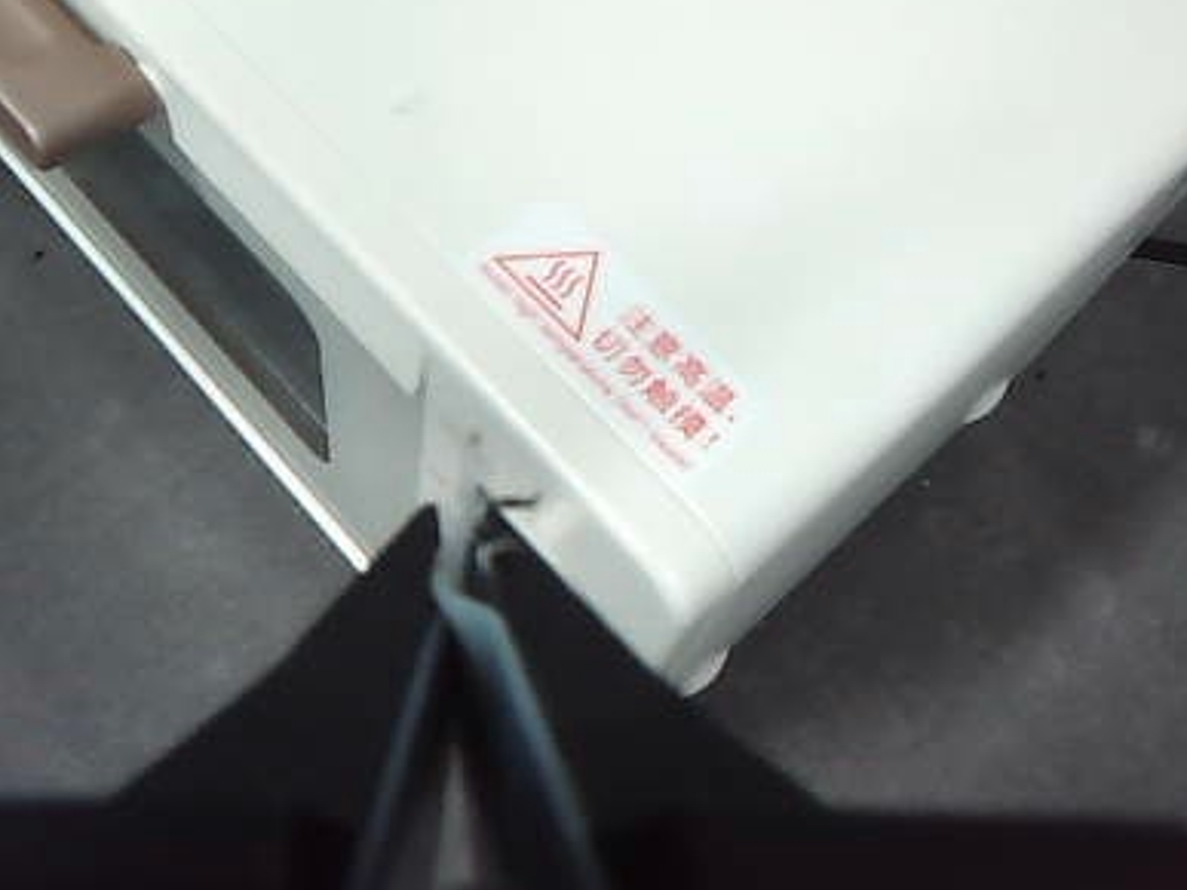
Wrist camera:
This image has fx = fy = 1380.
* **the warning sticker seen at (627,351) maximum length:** 0.053 m
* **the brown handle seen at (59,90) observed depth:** 0.264 m
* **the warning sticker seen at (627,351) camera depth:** 0.230 m
